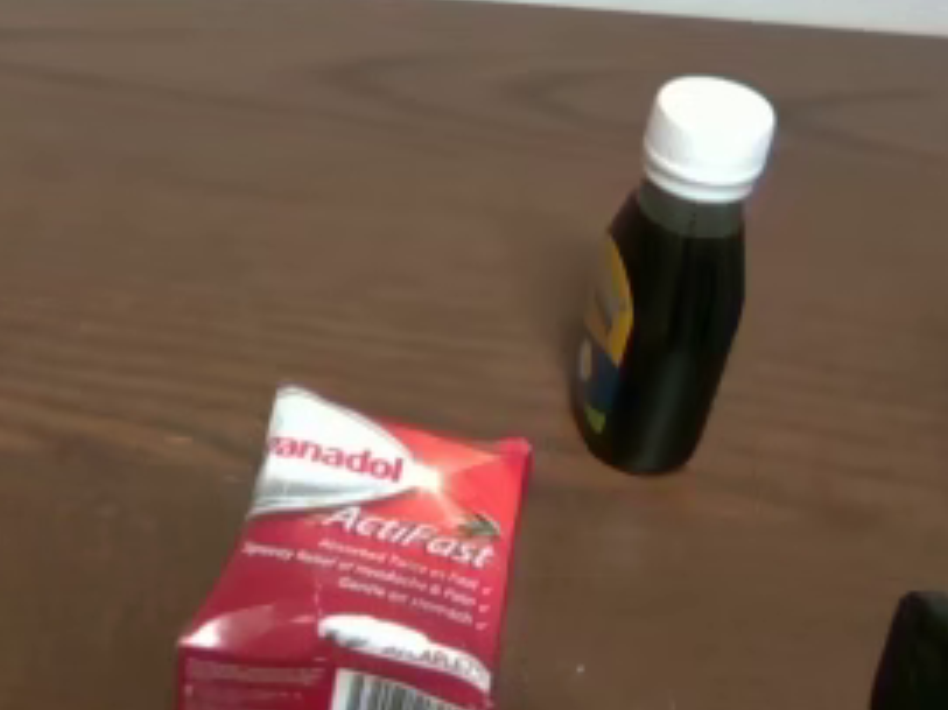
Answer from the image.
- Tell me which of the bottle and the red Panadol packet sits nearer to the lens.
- The red Panadol packet
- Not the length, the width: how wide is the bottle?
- 36 mm
